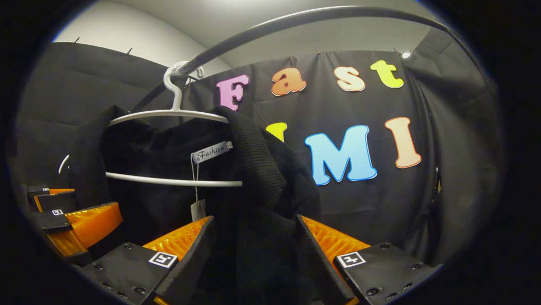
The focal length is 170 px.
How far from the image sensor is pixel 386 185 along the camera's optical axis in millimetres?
639

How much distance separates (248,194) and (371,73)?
108.7 centimetres

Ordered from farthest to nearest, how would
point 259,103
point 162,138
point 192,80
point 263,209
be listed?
1. point 192,80
2. point 259,103
3. point 162,138
4. point 263,209

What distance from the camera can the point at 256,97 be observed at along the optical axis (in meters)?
0.996

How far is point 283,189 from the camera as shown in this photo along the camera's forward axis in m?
0.176

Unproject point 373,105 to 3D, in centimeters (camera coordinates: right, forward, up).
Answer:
(57.5, 73.4, 28.6)

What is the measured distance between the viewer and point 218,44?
0.502 ft

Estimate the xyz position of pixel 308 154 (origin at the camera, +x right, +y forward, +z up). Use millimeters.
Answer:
(194, 823, -11)

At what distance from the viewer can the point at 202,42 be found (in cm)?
178.2

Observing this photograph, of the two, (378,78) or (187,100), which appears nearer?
(378,78)

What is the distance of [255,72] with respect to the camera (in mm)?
1050

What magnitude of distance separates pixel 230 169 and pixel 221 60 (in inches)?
109.79

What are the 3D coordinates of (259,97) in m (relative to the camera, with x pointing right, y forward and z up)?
(-0.067, 0.989, 0.397)

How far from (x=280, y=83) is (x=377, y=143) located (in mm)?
710

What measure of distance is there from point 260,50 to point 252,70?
1.514 m

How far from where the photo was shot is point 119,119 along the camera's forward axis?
148 millimetres

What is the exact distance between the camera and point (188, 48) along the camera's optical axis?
1.634 meters

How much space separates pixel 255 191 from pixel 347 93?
0.901 m

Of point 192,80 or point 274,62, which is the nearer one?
point 274,62

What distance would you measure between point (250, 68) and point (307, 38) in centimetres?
154.5

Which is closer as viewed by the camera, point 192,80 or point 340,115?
point 340,115

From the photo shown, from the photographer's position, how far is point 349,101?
79.4cm

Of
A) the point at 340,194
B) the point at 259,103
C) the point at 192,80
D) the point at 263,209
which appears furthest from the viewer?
the point at 192,80
